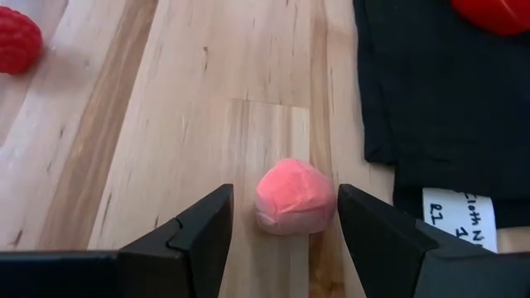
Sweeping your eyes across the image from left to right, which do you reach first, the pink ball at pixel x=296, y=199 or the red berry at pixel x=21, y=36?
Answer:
the red berry
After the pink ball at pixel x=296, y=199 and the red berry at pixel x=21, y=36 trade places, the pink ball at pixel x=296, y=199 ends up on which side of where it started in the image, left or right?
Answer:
left
